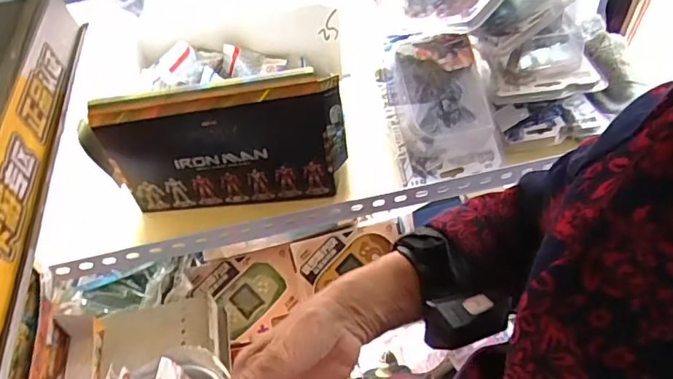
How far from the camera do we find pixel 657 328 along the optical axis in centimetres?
20.8

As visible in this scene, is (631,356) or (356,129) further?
(356,129)

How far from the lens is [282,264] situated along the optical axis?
81.4cm

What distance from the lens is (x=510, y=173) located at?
1.936 ft

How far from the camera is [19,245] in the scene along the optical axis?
0.216 meters

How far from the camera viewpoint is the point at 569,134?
0.611 meters

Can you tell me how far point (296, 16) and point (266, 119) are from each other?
6.52 inches

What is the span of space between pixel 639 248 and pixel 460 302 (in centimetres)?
15.9

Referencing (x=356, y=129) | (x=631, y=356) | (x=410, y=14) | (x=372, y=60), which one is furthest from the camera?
(x=356, y=129)

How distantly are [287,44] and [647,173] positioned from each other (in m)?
0.510

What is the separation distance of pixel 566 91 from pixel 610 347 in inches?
17.85

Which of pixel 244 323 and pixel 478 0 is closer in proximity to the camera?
pixel 478 0

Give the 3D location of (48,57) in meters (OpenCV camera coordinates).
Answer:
(-0.162, -0.074, 0.289)

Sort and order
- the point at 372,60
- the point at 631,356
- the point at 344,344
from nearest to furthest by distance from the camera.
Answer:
1. the point at 631,356
2. the point at 344,344
3. the point at 372,60

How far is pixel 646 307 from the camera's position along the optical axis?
0.213 metres

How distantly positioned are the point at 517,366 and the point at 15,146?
0.813 feet

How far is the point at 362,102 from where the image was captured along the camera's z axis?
2.701ft

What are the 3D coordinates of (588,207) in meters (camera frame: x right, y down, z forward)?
(0.121, 0.009, 0.248)

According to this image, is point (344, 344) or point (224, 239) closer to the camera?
point (344, 344)

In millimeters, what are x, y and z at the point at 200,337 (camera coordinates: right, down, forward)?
(-153, 166, 579)

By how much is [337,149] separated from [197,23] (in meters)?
0.232

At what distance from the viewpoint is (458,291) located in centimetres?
38.4

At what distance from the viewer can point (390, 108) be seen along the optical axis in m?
0.615
